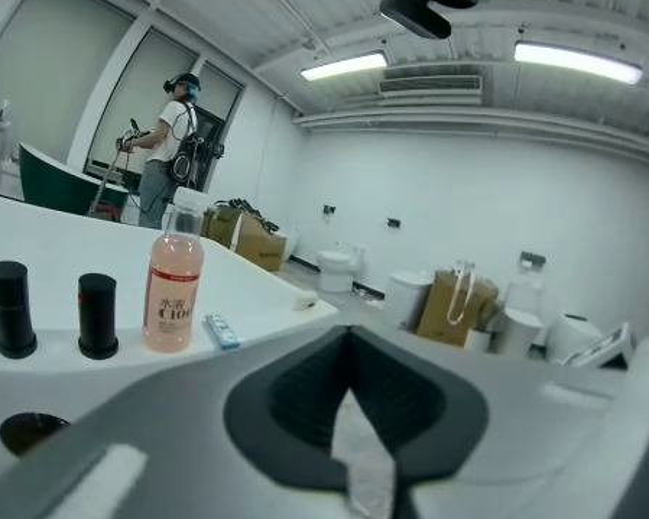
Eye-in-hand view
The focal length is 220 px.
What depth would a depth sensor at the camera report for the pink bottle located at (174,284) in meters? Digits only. 0.21
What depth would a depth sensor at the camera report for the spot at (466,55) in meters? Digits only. 1.28
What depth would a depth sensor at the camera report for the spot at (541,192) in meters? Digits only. 1.69
